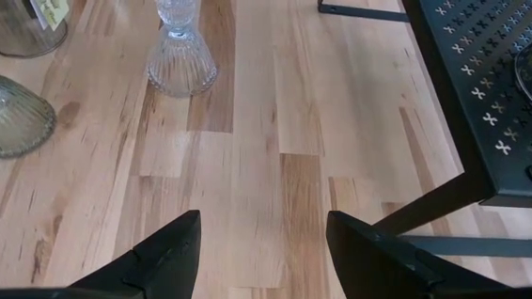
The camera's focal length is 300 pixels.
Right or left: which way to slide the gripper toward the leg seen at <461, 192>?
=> right
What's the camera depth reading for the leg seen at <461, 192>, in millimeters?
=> 145
